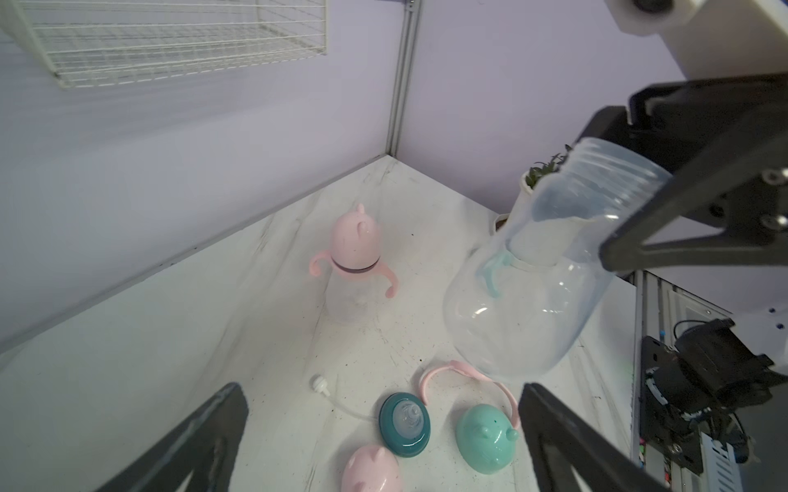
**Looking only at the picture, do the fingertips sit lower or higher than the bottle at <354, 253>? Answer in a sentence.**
In the picture, the fingertips appear lower than the bottle at <354, 253>.

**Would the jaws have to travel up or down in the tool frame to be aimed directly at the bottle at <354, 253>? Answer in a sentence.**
For pointing at the bottle at <354, 253>, the required vertical shift in the end effector's frame is down.

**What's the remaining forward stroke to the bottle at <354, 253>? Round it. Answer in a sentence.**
Along where the gripper points, the separation between its tips and the bottle at <354, 253> is 24 centimetres.

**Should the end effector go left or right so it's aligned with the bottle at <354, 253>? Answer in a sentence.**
In the photo, the bottle at <354, 253> is found to the left of the gripper.

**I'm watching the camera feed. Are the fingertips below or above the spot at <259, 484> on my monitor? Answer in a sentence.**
The fingertips appear above the spot at <259, 484> in the image.

